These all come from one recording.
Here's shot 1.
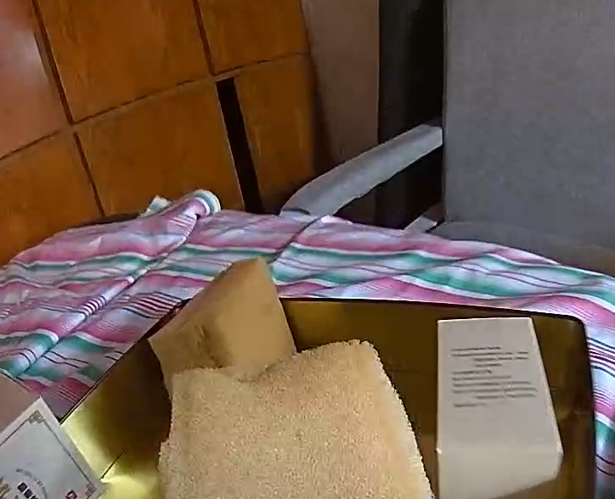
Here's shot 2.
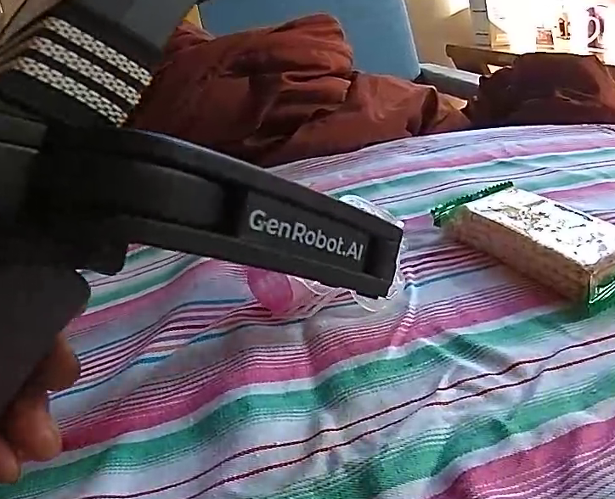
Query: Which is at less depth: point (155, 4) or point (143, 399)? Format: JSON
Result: {"result": "point (155, 4)"}
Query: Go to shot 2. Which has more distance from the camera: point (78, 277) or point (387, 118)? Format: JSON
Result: {"result": "point (387, 118)"}
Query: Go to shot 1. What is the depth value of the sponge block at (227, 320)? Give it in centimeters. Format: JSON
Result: {"result_cm": 28.3}
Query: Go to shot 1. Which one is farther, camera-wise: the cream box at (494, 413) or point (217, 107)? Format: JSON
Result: {"result": "point (217, 107)"}
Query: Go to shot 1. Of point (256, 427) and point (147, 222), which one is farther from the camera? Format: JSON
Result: {"result": "point (147, 222)"}
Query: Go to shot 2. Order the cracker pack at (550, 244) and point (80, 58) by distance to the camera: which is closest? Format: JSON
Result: {"result": "point (80, 58)"}
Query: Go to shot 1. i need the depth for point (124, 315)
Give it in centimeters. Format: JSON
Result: {"result_cm": 47.8}
